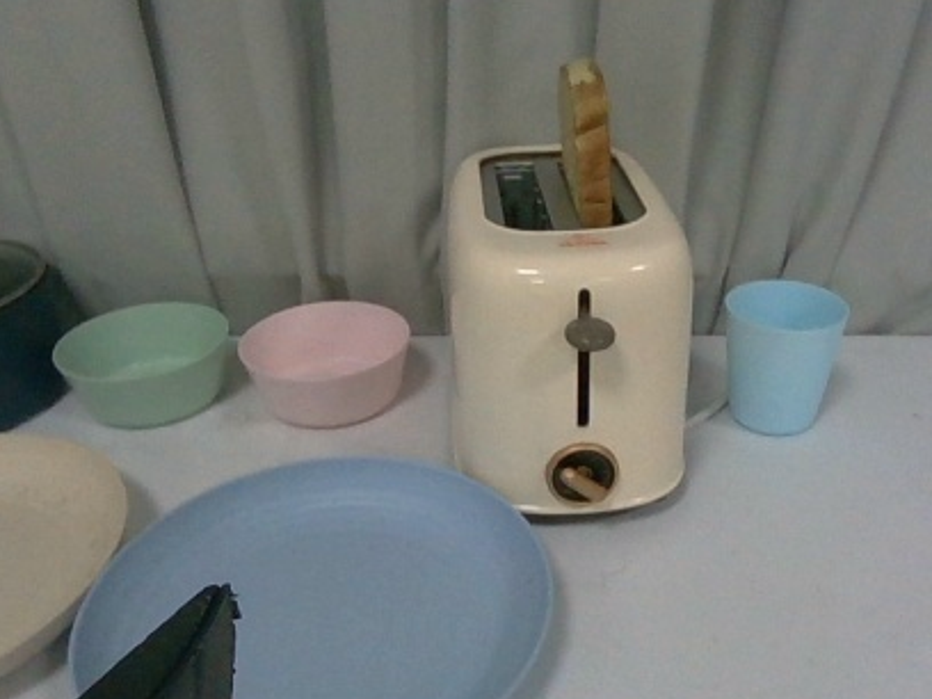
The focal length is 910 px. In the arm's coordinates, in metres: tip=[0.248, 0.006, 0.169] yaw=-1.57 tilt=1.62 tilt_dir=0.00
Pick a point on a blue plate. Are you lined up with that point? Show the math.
Blue plate: pixel (394, 588)
Going straight down, the gripper lands: below the picture
Error right in the picture ~ -0.067 m
Error up in the picture ~ 0.293 m
Picture right, in the arm's axes = (cos(yaw), sin(yaw)) = (cos(-1.57), sin(-1.57)) = (0.001, -1.000)
Picture up, in the arm's axes = (-sin(yaw), cos(yaw)) = (1.000, 0.001)
Move = error right * picture right + error up * picture up = -0.067 * (0.001, -1.000) + 0.293 * (1.000, 0.001) = (0.293, 0.067) m
Goal = tip + move = (0.248, 0.006) + (0.293, 0.067) = (0.541, 0.073) m
Length of the move = sqrt(0.293**2 + 0.067**2) = 0.301 m
Lined up (within 0.02 m)? 0.301 >= 0.02, so no
